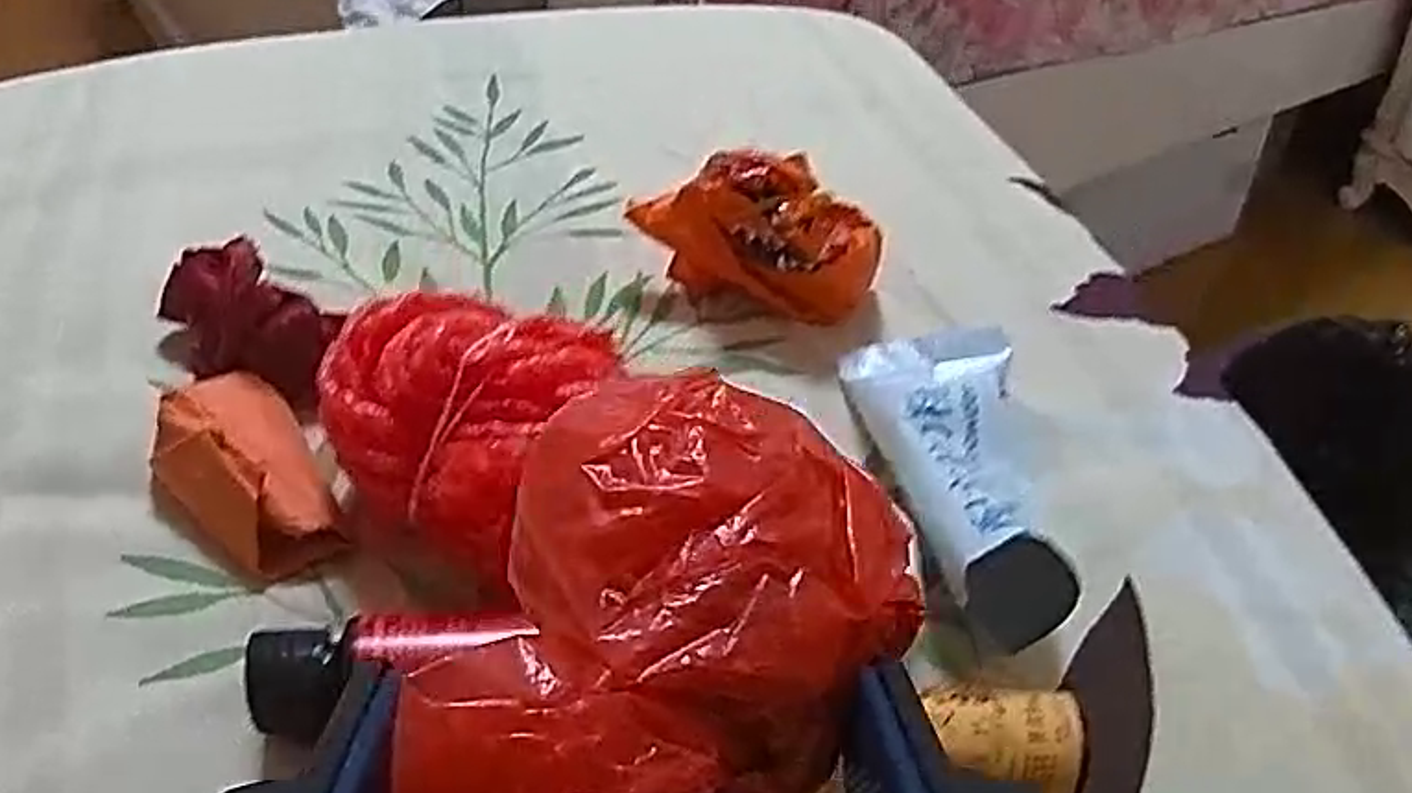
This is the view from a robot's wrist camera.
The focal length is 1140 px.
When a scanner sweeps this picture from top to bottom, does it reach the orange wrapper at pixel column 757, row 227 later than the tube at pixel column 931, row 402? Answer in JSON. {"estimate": "no"}
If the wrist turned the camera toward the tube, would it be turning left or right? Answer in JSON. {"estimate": "right"}
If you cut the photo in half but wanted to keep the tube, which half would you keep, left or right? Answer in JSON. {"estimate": "right"}
